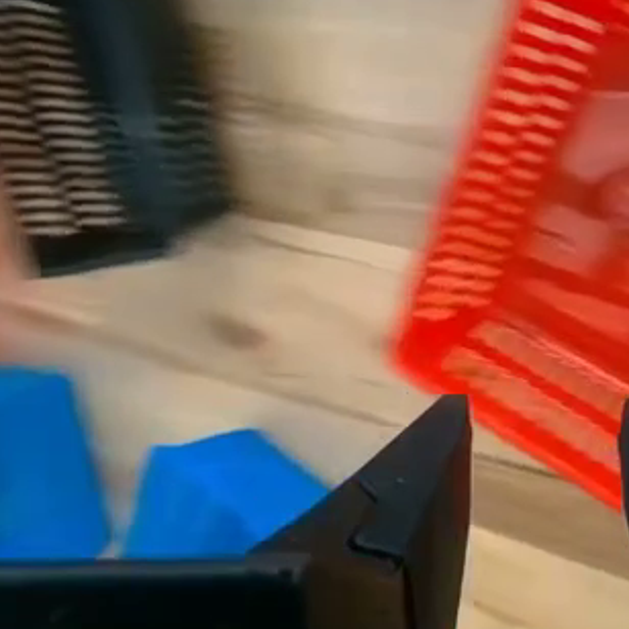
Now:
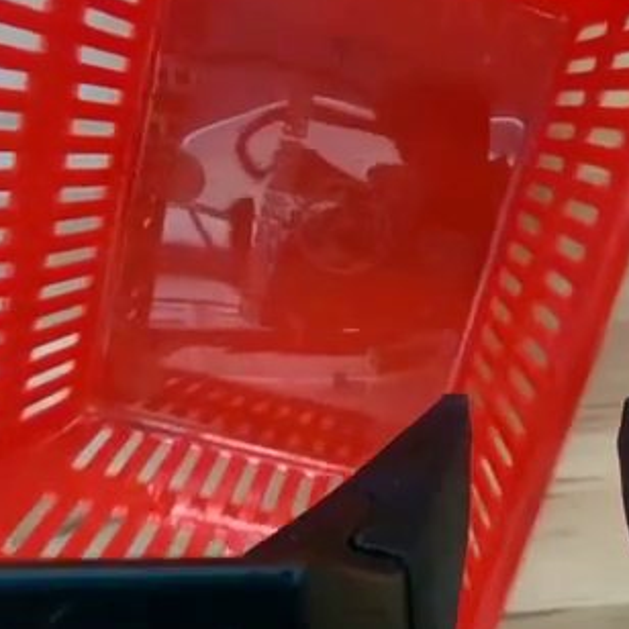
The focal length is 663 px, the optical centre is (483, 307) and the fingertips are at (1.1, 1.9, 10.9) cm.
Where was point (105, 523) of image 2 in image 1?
[485, 371]
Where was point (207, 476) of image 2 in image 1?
[537, 362]
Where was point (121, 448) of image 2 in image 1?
[496, 332]
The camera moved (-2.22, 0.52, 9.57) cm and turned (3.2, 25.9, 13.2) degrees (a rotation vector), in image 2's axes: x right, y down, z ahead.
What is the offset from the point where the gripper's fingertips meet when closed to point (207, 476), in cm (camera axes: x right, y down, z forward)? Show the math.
Same point in image 1: (537, 362)
Lens distortion: small
Corrected for the turn = (537, 362) rotated by (-3.2, -25.9, -13.2) degrees = (245, 426)
Parallax in y = 426 - 476 = -50 px
Pixels from centre = 426 - 307 = 119 px
Depth = (focal length * move down - pixels from centre * move ahead) / parallax = (663 * 0.52 - 119 * 9.57) / (-50) = (344.76 - 1138.83) / (-50) = -794.07 / (-50) = 15.9 cm
Right of the camera = (x - centre x) * depth / focal length = (207 - 483) * 15.9 / 663 = -6.6 cm
Down from the camera = (y - centre y) * depth / focal length = (476 - 307) * 15.9 / 663 = 4.1 cm
Offset = (right, down, depth) - fingertips = (-6.6, 4.1, 15.9) - (1.1, 1.9, 10.9) = (-7.7, 2.2, 5.0) cm
Between the fingers? no
